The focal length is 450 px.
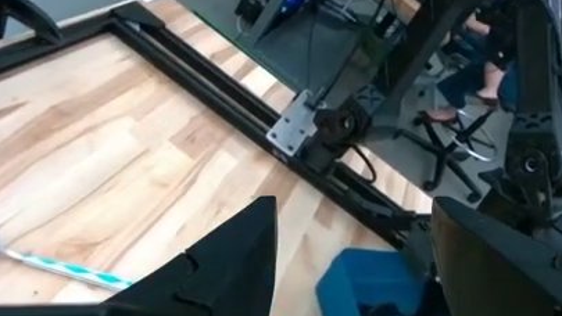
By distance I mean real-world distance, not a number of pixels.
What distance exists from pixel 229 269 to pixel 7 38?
0.604 m

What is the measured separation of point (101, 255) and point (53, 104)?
20.0cm

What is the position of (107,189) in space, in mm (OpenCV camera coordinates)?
(-187, 33, 503)

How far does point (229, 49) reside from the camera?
2.641 ft

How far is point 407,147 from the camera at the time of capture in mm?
2687

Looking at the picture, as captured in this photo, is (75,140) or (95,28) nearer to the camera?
(75,140)

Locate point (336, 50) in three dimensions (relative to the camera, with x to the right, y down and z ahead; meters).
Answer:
(0.350, -0.673, 2.767)

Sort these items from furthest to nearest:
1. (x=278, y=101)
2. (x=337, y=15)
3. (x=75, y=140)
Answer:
(x=337, y=15) → (x=278, y=101) → (x=75, y=140)

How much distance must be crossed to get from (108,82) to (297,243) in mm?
327

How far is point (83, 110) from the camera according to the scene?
554 mm

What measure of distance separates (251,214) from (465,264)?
0.144ft

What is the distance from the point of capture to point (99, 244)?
459mm

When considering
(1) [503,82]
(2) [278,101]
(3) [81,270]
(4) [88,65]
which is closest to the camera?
(3) [81,270]

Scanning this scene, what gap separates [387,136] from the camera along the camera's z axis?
636 millimetres

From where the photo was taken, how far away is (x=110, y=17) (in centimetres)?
67.1

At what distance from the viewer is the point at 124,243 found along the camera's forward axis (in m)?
0.472

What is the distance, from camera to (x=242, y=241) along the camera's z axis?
81 mm

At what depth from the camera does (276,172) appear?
0.663m

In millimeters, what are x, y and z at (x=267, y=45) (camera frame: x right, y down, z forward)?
(-69, -599, 2366)

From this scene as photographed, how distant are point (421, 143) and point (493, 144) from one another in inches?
32.14

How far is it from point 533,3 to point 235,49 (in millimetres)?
510

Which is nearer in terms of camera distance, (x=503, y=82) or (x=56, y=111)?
(x=56, y=111)

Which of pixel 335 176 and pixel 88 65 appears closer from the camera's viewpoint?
pixel 88 65
